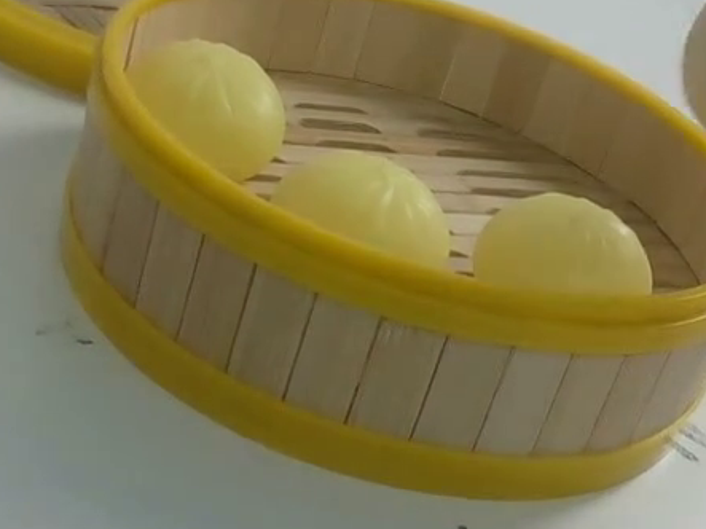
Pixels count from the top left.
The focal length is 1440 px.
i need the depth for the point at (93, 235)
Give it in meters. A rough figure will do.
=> 0.43 meters
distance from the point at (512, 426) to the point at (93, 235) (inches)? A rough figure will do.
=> 5 inches
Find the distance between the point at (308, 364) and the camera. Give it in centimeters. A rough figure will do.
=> 39 centimeters
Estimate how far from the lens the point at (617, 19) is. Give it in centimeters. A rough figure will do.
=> 82 centimeters
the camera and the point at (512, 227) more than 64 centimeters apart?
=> No
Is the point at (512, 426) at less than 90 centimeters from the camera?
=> Yes
